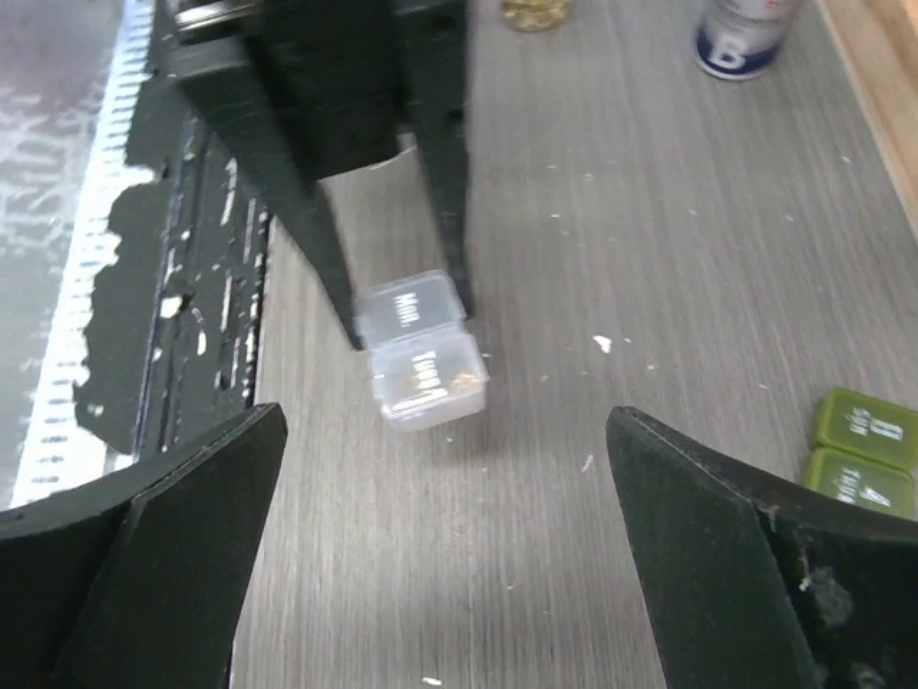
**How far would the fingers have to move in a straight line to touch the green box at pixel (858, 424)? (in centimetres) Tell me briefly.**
Approximately 21.1 cm.

